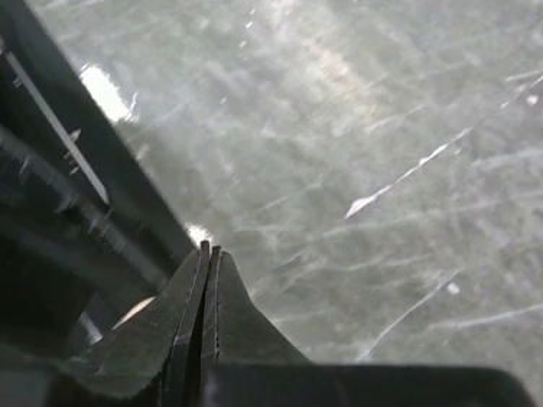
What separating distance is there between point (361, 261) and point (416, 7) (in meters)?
0.19

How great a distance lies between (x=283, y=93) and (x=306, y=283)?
0.465 ft

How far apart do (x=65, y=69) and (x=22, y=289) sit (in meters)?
0.30

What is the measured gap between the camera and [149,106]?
0.43 meters

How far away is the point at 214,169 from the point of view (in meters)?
0.43

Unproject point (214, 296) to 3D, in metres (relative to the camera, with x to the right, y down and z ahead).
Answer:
(-0.011, 0.018, 0.108)

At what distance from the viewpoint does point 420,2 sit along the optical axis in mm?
413

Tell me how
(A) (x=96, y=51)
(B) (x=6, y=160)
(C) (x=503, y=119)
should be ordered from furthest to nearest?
(A) (x=96, y=51) → (C) (x=503, y=119) → (B) (x=6, y=160)

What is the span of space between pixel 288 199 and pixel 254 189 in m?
0.03

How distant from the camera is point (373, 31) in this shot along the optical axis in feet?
1.37

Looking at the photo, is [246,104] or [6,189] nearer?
[6,189]

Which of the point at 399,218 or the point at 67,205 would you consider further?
the point at 399,218

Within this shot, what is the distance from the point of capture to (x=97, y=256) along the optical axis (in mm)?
161

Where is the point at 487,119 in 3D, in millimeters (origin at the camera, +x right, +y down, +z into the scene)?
(151, -60, 408)

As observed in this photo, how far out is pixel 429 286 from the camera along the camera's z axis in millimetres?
412

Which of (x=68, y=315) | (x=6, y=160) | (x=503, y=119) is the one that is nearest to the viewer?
(x=6, y=160)

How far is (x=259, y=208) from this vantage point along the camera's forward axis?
42.4 cm

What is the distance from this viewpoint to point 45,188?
151mm

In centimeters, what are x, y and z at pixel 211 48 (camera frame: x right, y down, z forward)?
(-4.6, -11.8, 42.8)

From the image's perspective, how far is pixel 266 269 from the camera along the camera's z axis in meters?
0.42

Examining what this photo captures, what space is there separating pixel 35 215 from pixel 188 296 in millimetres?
67

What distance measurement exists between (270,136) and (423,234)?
131 mm

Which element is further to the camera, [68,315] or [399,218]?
[399,218]
